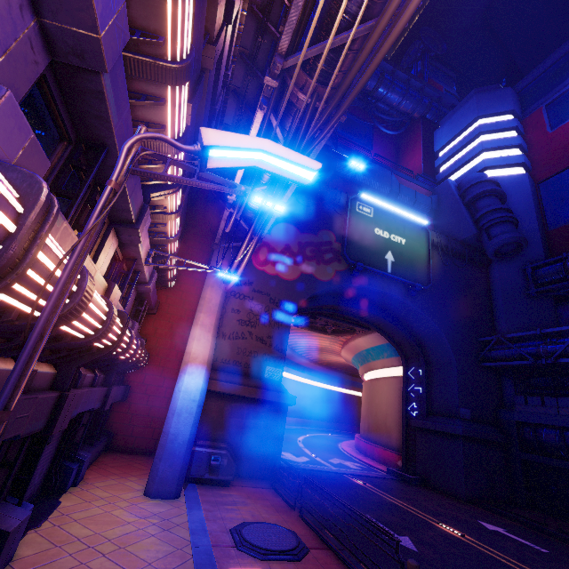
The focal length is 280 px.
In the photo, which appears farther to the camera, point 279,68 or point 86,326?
point 279,68

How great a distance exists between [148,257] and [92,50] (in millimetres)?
7214

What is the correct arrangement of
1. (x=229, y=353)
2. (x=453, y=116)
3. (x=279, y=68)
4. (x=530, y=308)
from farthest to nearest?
(x=453, y=116) → (x=530, y=308) → (x=229, y=353) → (x=279, y=68)

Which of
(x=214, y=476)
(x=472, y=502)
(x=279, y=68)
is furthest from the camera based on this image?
(x=472, y=502)

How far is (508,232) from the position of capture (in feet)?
70.0

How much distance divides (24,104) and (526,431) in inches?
1094

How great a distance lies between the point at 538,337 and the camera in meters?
21.8

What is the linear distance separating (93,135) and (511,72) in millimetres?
77474

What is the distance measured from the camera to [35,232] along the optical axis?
2312 millimetres

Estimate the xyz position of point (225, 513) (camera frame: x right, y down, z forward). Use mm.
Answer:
(-1891, 7324, 9102)

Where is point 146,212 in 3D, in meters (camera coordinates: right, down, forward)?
(-3.61, -1.89, 7.42)

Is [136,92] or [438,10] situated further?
[438,10]

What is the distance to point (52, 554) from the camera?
572 cm

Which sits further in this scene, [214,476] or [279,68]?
[214,476]

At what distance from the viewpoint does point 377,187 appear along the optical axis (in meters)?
26.1

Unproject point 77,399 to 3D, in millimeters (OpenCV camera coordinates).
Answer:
(-4666, 2599, 6422)

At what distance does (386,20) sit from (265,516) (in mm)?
12890

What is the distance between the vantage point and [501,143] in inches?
1163

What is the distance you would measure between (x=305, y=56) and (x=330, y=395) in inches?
2434

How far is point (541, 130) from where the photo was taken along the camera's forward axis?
28.0 metres

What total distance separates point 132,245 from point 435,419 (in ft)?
74.7

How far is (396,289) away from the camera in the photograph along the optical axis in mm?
20953

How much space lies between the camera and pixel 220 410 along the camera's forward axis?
45.7ft
